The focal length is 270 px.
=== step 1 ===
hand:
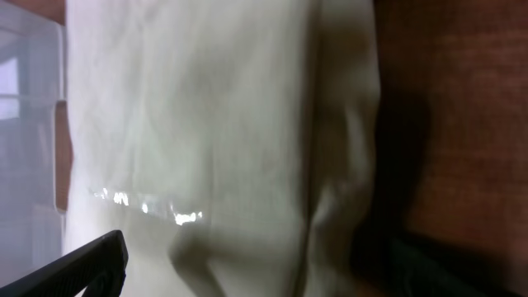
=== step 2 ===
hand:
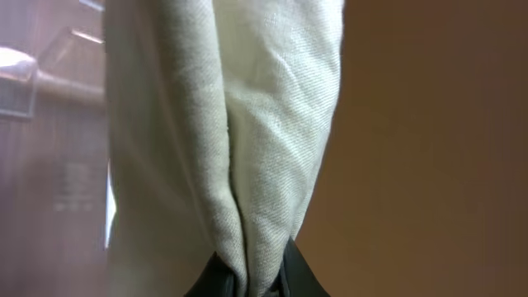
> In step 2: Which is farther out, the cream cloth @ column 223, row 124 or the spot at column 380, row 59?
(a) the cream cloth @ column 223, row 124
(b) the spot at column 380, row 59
b
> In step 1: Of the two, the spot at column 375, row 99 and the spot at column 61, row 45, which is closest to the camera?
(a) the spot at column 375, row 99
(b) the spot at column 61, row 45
a
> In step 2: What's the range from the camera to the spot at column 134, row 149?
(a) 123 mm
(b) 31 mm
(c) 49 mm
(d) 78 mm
a
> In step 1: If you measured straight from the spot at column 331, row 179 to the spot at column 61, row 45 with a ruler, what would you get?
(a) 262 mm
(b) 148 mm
a
